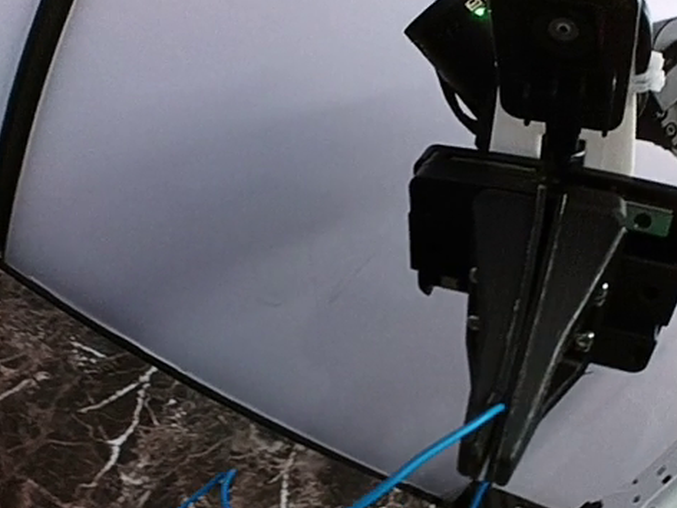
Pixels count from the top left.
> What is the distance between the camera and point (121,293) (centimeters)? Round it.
57 cm.
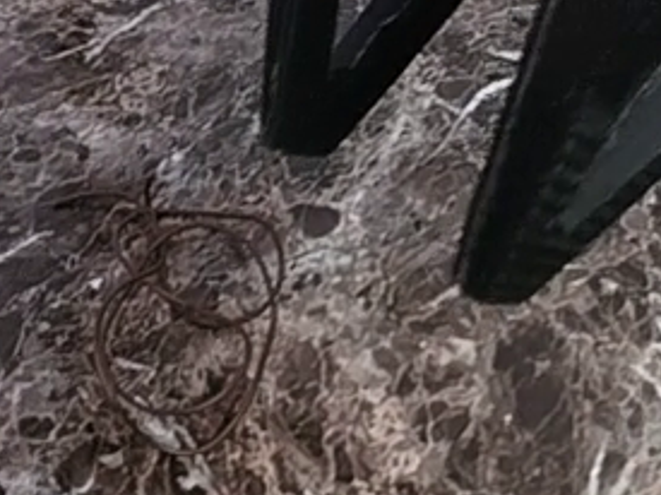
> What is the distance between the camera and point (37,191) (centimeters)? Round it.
28 cm.
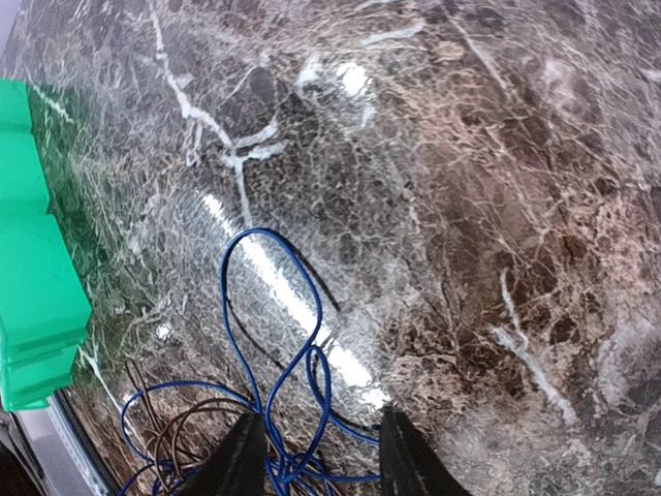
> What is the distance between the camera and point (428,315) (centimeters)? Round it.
11 cm.
